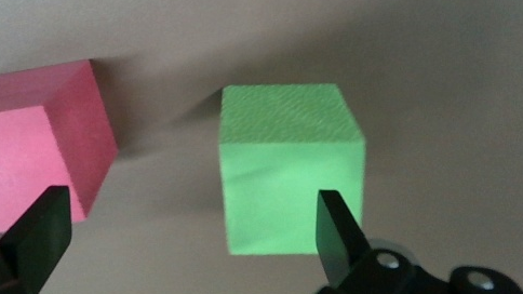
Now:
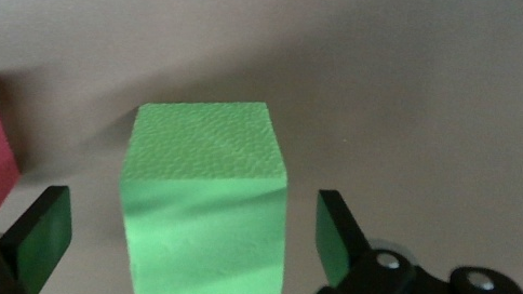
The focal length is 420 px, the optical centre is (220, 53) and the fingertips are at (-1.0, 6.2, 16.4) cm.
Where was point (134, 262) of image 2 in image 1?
[229, 217]
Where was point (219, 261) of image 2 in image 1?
[303, 218]
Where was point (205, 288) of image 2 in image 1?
[290, 242]
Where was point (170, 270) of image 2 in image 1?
[260, 226]
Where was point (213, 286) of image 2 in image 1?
[297, 242]
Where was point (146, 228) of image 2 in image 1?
[241, 187]
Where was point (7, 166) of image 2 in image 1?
[108, 141]
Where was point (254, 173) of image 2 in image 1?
[335, 138]
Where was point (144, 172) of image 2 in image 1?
[239, 137]
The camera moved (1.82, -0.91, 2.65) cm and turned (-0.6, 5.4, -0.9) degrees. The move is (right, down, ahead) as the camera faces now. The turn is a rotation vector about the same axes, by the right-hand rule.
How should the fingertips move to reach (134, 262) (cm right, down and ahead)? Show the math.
In image 1: (229, 217)
Lens distortion: small
With the camera's turn undone = (229, 217) rotated by (0.6, -5.4, 0.9) degrees = (187, 212)
Shift in x = 187 - 134 = 53 px
Pixels from centre = 187 - 220 = -33 px
Depth = (focal length · move right - pixels from centre · move ahead) / shift = (420 · 1.82 - (-33) · 2.65) / 53 = (764.4 - (-87.45)) / 53 = 851.85 / 53 = 16.1 cm
Right of the camera = (x - centre x) · depth / focal length = (134 - 220) · 16.1 / 420 = -3.3 cm
Down from the camera = (y - centre y) · depth / focal length = (262 - 53) · 16.1 / 420 = 8.0 cm
From the fingertips = (right, down, depth) - fingertips = (-3.3, 8.0, 16.1) - (-1.0, 6.2, 16.4) = (-2.3, 1.8, -0.3) cm
Between the fingers? maybe
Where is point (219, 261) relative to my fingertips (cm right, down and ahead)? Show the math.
In image 1: (303, 218)
Lens distortion: small
With the camera's turn undone = (303, 218) rotated by (0.6, -5.4, 0.9) degrees = (260, 212)
Shift in y = 212 - 261 = -49 px
Pixels from centre = 212 - 53 = 159 px
Depth = (focal length · move down - pixels from centre · move ahead) / shift = (420 · (-0.91) - 159 · 2.65) / (-49) = (-382.2 - 421.35) / (-49) = -803.55 / (-49) = 16.4 cm
Right of the camera = (x - centre x) · depth / focal length = (219 - 220) · 16.4 / 420 = 0.0 cm
Down from the camera = (y - centre y) · depth / focal length = (261 - 53) · 16.4 / 420 = 8.1 cm
From the fingertips = (right, down, depth) - fingertips = (0.0, 8.1, 16.4) - (-1.0, 6.2, 16.4) = (1.0, 1.9, 0.0) cm
Between the fingers? no
